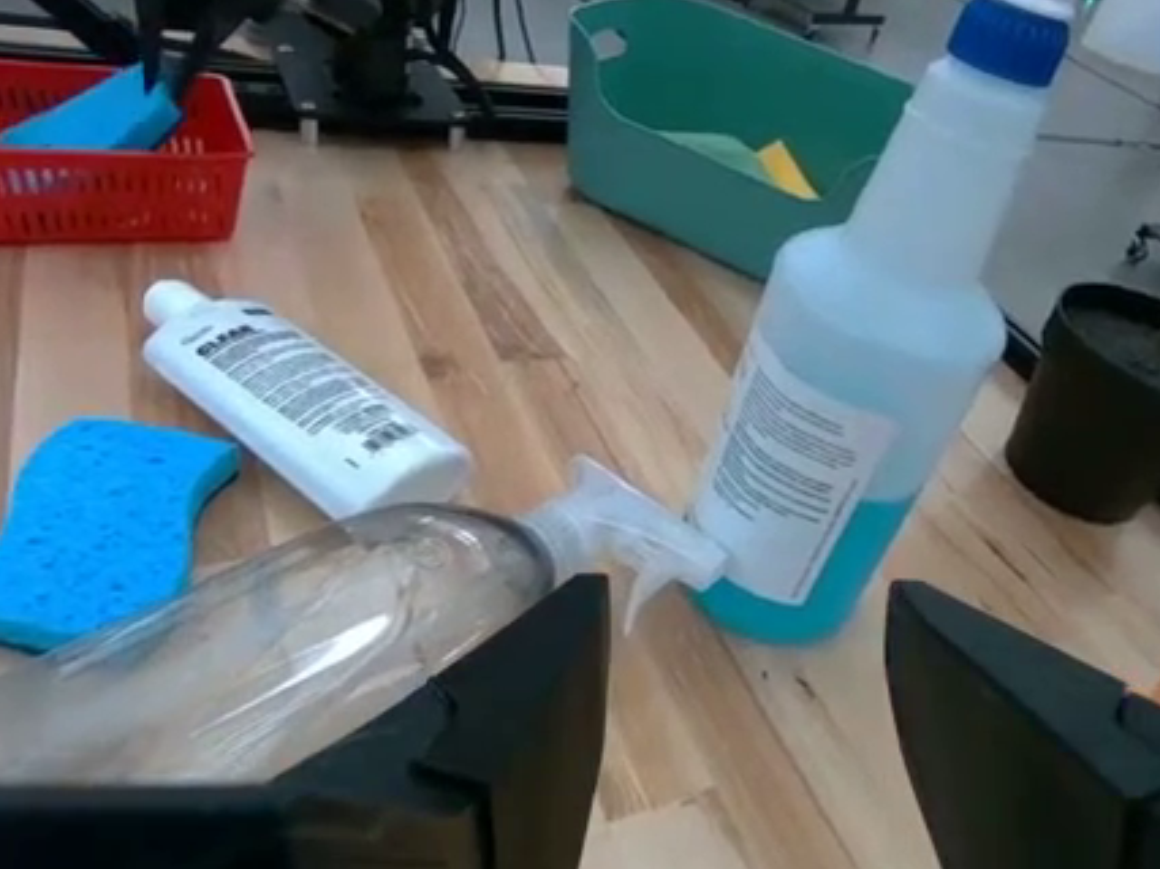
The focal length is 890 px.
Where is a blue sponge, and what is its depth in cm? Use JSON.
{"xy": [88, 555], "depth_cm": 31.2}
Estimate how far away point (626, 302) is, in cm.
56.8
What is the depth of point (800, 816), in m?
0.32
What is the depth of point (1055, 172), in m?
3.92
